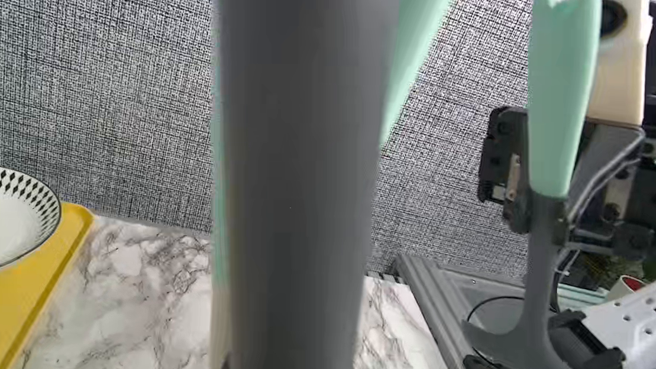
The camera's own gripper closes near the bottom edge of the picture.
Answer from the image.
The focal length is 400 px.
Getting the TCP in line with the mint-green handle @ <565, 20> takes 9.8 centimeters to the right and 6.2 centimeters up.
